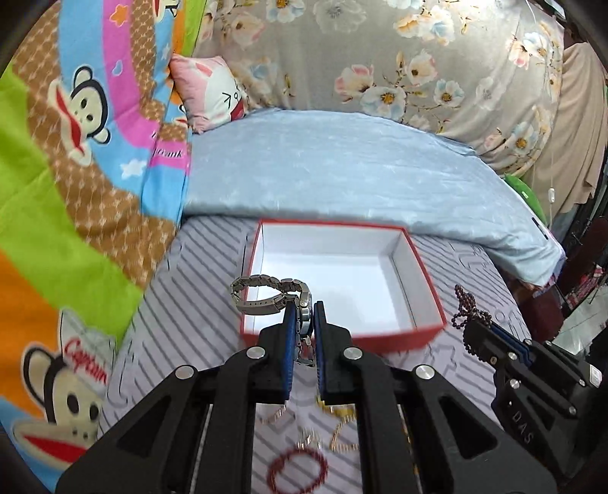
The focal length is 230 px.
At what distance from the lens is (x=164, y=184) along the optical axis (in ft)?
1.34

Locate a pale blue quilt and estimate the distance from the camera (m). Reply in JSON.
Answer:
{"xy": [342, 171], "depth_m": 0.550}

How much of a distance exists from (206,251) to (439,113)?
1.20 metres

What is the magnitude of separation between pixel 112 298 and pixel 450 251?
0.60m

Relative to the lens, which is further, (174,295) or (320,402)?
(174,295)

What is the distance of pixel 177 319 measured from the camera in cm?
27.0

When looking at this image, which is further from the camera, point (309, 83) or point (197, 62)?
point (309, 83)

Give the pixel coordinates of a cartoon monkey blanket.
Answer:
(76, 151)

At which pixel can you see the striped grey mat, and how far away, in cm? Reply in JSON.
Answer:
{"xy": [198, 323], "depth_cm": 27.0}

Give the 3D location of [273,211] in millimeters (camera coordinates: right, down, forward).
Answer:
(-56, -64, 419)

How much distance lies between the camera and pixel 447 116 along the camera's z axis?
2.911 feet

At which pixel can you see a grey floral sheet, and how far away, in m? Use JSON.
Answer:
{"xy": [380, 57], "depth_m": 0.735}

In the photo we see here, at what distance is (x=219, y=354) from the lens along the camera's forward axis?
24.5 centimetres

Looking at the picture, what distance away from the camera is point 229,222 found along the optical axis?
0.42 m

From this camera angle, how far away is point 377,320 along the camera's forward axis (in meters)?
0.30

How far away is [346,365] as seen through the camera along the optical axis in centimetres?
7.0

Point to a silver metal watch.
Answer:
(274, 294)

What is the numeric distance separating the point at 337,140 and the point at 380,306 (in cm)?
62.3

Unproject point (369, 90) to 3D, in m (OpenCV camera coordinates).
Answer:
(0.304, -0.729, 0.881)

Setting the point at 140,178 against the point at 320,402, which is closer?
the point at 320,402

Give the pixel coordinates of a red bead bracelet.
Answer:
[298,469]

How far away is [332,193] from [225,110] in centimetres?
65.2

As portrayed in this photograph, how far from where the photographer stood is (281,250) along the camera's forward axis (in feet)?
1.23
